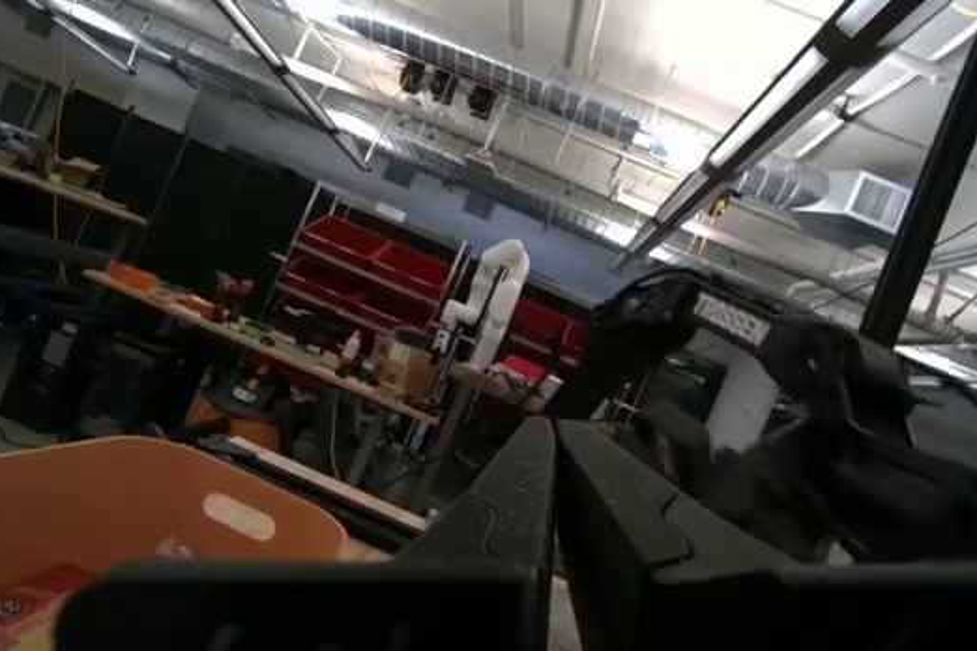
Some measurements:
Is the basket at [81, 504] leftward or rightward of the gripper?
Left

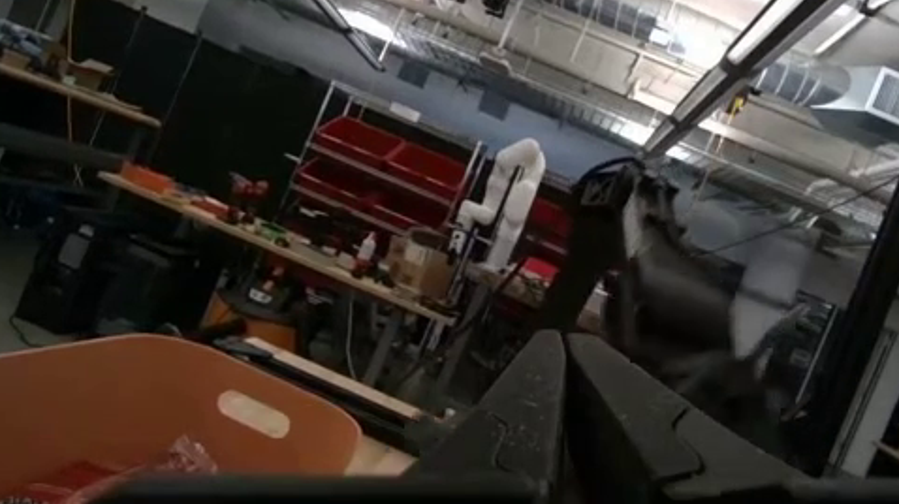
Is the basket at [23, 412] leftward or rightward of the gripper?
Left

